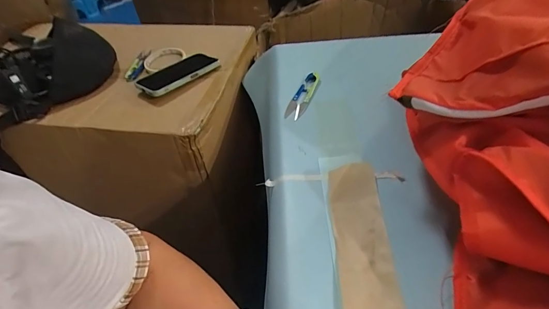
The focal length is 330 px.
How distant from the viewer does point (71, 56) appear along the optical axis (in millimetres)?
636

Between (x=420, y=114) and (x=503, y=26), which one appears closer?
(x=503, y=26)

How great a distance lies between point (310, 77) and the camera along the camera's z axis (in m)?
0.551

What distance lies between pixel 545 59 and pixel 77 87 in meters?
0.675

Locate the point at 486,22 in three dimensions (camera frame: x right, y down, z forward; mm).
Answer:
(215, -133, 335)

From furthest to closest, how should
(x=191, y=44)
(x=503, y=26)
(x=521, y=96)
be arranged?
(x=191, y=44)
(x=503, y=26)
(x=521, y=96)

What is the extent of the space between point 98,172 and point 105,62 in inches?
8.92

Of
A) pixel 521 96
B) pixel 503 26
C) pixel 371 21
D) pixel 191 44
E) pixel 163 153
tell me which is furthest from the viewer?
pixel 371 21

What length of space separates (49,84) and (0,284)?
0.470m

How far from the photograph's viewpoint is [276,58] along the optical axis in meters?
0.642

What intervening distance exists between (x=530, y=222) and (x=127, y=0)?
1.938 m

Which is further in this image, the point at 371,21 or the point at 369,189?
the point at 371,21

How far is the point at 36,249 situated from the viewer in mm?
208

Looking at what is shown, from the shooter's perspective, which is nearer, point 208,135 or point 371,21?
point 208,135

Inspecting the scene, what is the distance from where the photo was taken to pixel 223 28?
0.754 m

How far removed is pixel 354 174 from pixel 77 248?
0.954ft

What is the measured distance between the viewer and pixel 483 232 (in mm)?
257

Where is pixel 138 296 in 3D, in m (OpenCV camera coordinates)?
(-0.128, 0.135, 0.313)

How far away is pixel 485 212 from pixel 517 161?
46mm

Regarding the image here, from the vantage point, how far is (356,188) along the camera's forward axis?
0.389m

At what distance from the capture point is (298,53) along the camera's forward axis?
630 mm

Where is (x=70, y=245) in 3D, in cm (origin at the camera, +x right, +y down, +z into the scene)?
(-14.3, 6.3, 23.1)

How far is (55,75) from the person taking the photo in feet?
1.875
